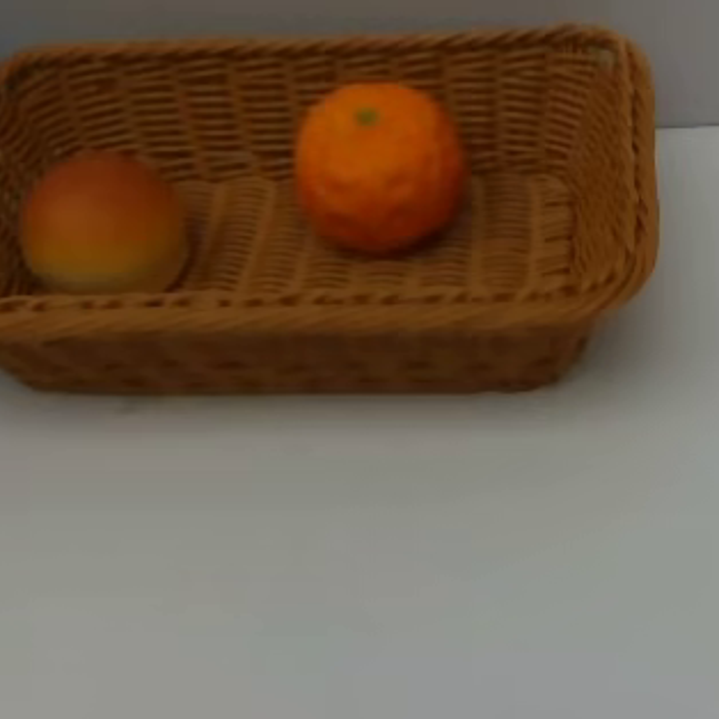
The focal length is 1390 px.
**Question:** Which is smaller in real life, the orange seen at (376, 161) or the tan basket seen at (495, 307)?
a) the tan basket
b) the orange
**Answer:** b)

**Question:** Hey, how would you shift the orange seen at (376, 161) so it ends up where the tan basket seen at (495, 307) is? Use the camera's left/right, up/down and forward/back.
a) 4.7 centimetres right, 6.8 centimetres up, 7.1 centimetres back
b) 4.7 centimetres left, 6.8 centimetres down, 7.1 centimetres back
c) 4.7 centimetres right, 6.8 centimetres down, 7.1 centimetres back
d) 4.7 centimetres left, 6.8 centimetres up, 7.1 centimetres back
**Answer:** c)

